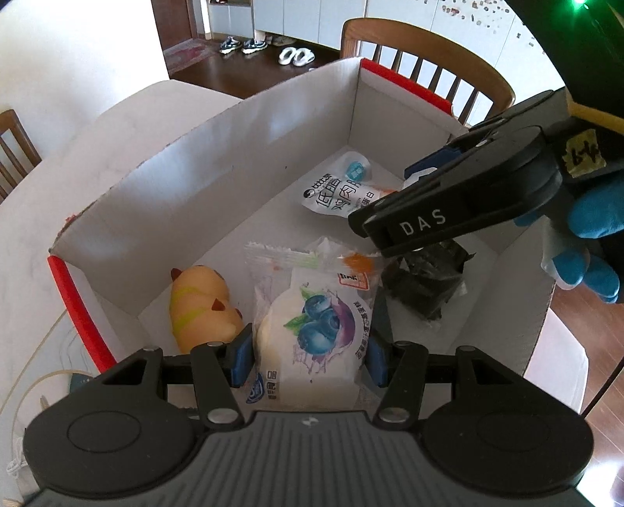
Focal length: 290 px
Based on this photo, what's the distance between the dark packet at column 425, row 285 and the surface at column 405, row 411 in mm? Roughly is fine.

135

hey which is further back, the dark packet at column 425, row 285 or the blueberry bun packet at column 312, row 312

dark packet

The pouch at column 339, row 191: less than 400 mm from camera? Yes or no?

Yes

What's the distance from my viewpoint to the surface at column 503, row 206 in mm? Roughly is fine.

77

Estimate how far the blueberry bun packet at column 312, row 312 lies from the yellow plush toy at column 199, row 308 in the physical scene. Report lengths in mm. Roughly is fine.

74

